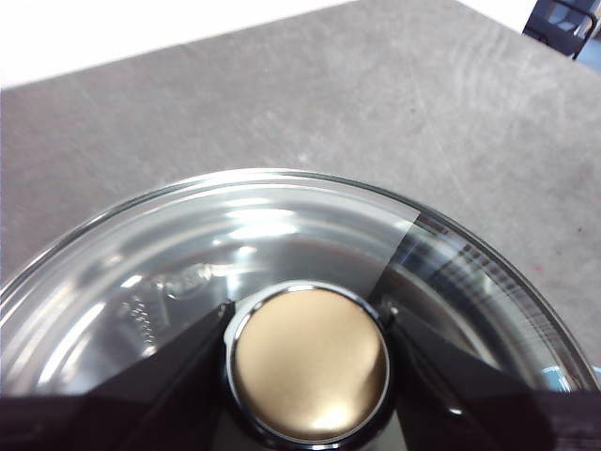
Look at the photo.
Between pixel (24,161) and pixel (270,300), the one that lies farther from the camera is pixel (24,161).
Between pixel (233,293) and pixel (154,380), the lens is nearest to pixel (154,380).
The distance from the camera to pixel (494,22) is 779 mm.
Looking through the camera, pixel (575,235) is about 451 mm away.
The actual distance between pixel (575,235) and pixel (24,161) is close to 566 mm.
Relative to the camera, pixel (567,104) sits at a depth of 621 mm.
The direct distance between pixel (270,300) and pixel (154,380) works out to 34 mm.
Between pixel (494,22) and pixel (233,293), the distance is 807 mm.
